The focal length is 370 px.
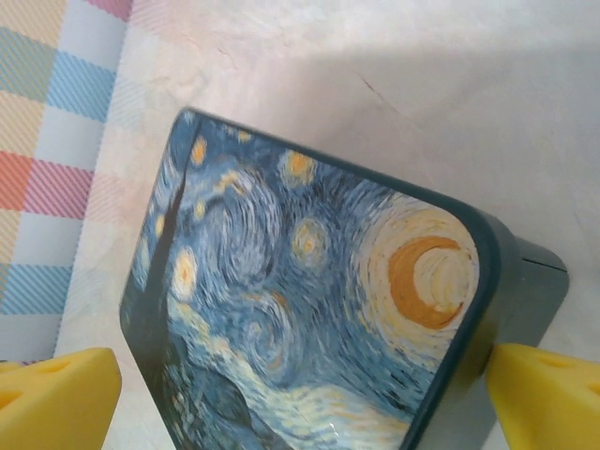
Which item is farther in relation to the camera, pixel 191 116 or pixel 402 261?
pixel 191 116

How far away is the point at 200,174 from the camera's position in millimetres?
162

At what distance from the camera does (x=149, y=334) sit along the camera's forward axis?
177 mm

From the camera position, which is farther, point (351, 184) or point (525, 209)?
point (525, 209)

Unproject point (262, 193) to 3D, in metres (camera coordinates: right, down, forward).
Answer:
(-0.011, -0.011, 0.127)

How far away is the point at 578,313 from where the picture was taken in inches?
4.70

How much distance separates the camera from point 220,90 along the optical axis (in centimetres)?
31.6

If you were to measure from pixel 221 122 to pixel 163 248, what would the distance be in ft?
0.23

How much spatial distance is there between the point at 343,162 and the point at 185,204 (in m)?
0.09

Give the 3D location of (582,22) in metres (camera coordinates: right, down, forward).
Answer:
(0.102, -0.073, 0.130)

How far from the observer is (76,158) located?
618mm

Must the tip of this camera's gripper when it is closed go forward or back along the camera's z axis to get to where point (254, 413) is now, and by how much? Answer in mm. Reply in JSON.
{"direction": "forward", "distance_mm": 21}

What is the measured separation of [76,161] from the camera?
2.030ft

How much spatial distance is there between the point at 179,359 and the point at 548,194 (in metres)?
0.15

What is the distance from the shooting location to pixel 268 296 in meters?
0.12

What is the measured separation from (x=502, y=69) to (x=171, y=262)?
6.48 inches

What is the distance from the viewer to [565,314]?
12.2 centimetres

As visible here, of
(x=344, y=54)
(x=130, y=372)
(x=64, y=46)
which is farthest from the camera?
(x=64, y=46)

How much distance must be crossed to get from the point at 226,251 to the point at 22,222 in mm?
610

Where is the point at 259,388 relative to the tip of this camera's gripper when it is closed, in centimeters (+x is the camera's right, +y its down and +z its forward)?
(-1.3, 1.5, 2.1)

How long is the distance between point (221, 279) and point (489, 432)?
11.0 cm

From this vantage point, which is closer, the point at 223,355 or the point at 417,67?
the point at 223,355

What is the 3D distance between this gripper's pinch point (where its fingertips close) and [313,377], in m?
0.01

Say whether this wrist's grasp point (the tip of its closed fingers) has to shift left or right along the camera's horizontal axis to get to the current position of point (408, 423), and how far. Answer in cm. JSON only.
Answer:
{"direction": "right", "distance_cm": 2.3}

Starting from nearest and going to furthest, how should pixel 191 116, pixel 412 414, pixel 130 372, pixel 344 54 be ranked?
pixel 412 414 → pixel 191 116 → pixel 344 54 → pixel 130 372

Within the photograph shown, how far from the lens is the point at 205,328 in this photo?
0.14 metres

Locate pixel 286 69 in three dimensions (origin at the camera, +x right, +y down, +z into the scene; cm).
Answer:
(-0.6, -10.8, 25.3)
